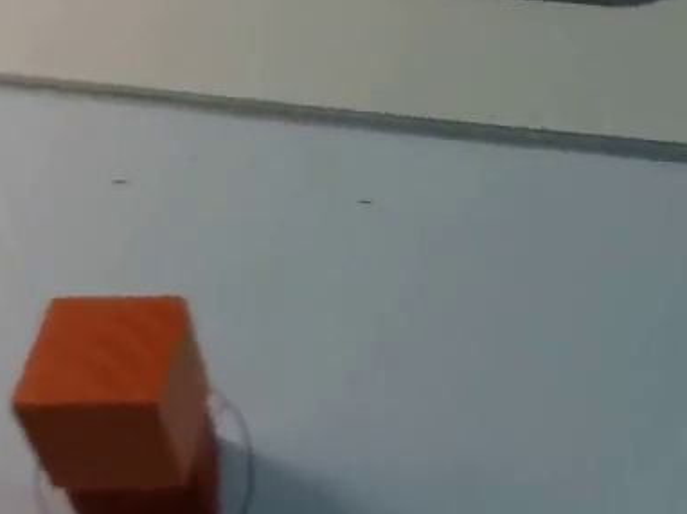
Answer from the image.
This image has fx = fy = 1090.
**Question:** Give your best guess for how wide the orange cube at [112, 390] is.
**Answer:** My estimate is 7.0 centimetres.

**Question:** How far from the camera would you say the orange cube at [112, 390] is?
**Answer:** Depth: 36.8 centimetres.

